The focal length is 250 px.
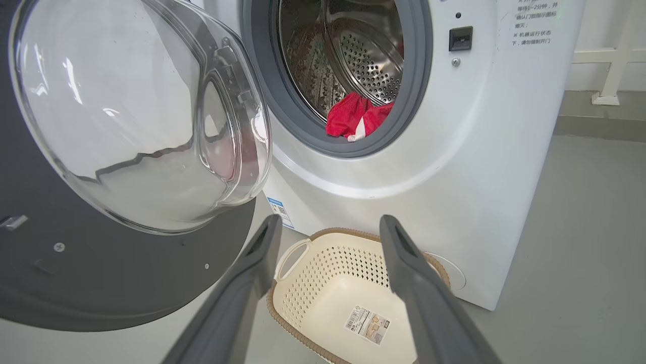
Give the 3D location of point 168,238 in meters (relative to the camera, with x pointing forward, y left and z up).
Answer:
(0.266, 0.166, -0.062)

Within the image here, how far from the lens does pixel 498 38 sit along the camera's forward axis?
21.5cm

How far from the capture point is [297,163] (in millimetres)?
541

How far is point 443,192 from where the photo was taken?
343mm

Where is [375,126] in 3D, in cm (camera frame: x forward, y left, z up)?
(42.8, -9.3, 9.6)

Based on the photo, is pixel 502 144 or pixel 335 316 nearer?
pixel 502 144

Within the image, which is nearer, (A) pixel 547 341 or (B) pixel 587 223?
(A) pixel 547 341

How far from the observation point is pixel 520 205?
0.287m

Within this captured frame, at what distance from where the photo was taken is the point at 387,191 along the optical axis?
0.413 metres

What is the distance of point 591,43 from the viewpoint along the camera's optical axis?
719 millimetres

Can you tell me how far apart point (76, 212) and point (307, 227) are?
50.6cm

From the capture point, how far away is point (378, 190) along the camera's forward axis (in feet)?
1.412

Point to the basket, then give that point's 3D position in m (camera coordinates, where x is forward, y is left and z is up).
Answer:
(347, 288), at (0.543, -0.058, -0.234)

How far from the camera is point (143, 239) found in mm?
238

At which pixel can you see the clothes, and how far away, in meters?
[358, 119], 0.469 meters

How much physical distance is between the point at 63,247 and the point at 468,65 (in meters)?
0.393

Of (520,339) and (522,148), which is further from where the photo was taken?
(520,339)

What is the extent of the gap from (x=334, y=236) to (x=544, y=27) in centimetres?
44.2

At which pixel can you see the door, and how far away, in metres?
(126, 263), 0.223 metres

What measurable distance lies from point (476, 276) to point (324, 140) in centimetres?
34.5
